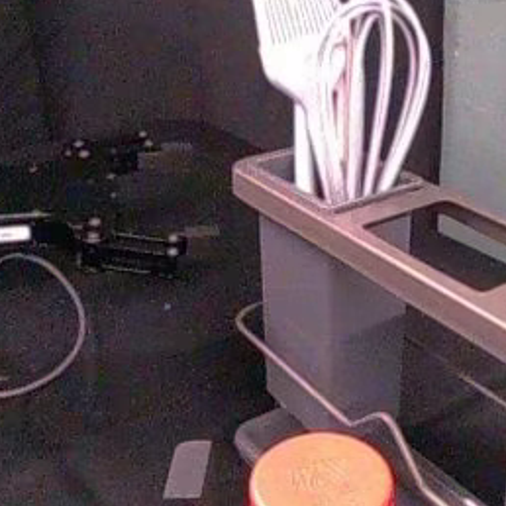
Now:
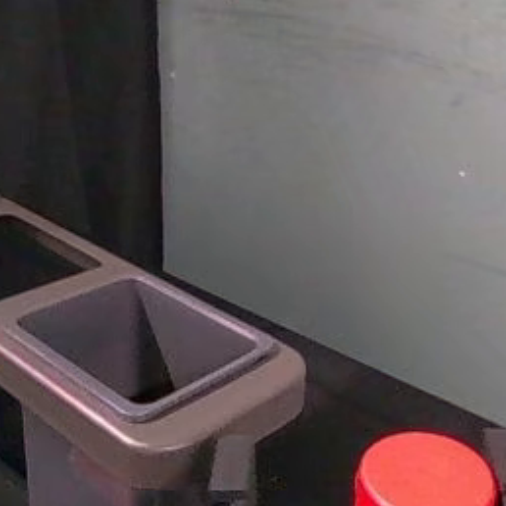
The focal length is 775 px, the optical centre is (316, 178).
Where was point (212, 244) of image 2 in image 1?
hidden
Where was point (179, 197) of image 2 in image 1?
[456, 175]
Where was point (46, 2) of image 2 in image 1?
out of view
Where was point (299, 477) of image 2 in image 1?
out of view
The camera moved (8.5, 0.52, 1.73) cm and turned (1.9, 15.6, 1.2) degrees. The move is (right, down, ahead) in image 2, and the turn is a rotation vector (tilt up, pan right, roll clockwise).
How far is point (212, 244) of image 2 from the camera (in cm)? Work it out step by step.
In image 1: hidden, so can't triangulate
Estimated depth ≈ 101.1 cm
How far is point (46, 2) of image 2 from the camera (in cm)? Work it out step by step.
In image 1: out of view, so can't triangulate
Estimated depth ≈ 91.5 cm
